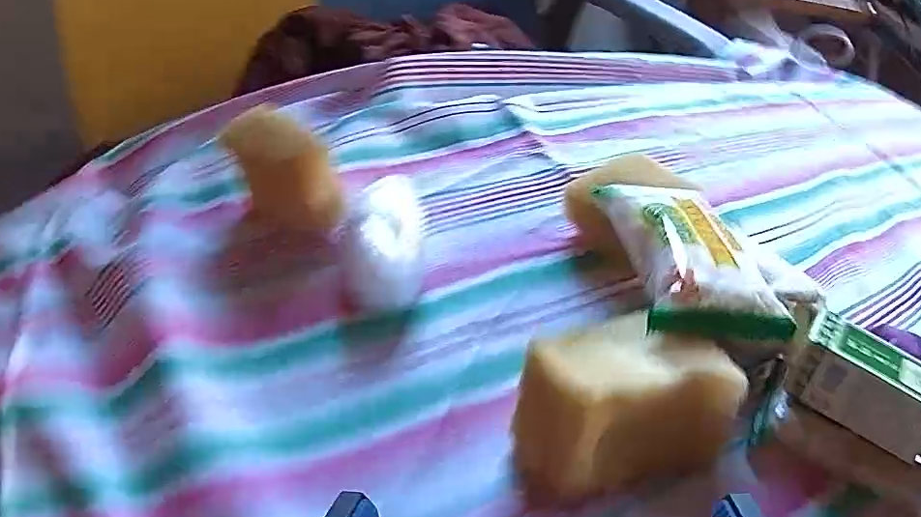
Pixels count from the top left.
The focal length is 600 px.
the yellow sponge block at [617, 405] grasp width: 6cm
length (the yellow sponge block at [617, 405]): 8cm
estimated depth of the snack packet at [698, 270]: 22cm
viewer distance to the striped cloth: 21cm
